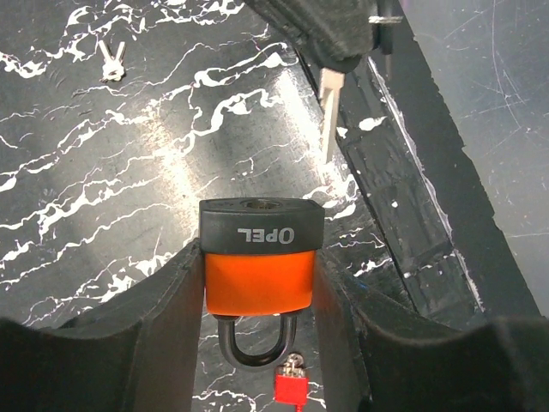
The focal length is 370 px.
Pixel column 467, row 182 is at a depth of 0.40 m.
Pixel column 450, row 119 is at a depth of 0.40 m.
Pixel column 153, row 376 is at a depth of 0.07 m.
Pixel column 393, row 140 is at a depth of 0.40 m.
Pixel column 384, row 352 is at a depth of 0.06 m.
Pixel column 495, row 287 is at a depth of 0.41 m.
